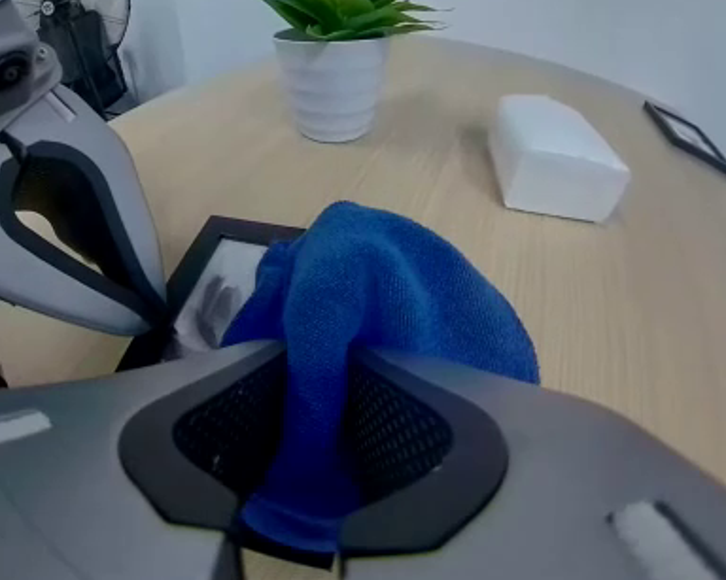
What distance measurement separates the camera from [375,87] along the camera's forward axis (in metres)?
0.207

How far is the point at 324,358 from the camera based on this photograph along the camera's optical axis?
0.328ft

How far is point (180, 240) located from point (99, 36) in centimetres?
211.3

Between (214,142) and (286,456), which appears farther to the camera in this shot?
(214,142)

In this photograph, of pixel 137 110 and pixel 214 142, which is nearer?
pixel 214 142

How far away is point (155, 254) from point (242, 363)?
0.237 feet

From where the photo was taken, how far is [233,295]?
144 millimetres

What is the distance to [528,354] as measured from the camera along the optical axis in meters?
0.120

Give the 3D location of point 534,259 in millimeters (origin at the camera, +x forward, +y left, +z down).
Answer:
(179, -113, -15)

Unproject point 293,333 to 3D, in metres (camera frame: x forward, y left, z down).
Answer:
(0.103, 0.024, 0.016)

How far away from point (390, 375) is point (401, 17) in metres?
0.213

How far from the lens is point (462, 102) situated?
0.315 meters

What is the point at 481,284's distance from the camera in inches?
4.59

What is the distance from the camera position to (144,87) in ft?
4.230

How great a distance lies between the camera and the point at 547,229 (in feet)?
0.641

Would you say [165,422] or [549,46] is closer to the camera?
[165,422]

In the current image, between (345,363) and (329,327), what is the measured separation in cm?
1.4

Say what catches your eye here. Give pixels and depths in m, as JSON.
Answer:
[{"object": "blue cloth", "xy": [396, 288], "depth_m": 0.109}]
